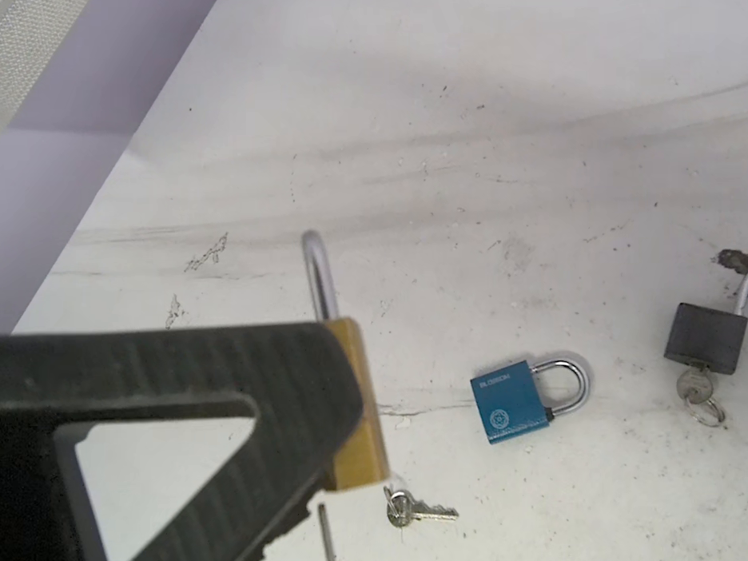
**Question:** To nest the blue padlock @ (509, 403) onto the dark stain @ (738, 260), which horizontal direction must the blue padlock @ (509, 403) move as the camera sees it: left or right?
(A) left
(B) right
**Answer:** (B)

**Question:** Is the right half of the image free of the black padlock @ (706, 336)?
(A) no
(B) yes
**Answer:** (A)

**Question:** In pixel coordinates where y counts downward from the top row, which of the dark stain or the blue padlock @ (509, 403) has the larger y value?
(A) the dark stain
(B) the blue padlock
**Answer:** (B)

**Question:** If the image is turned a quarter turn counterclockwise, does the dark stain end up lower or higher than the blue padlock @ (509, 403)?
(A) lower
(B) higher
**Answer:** (B)

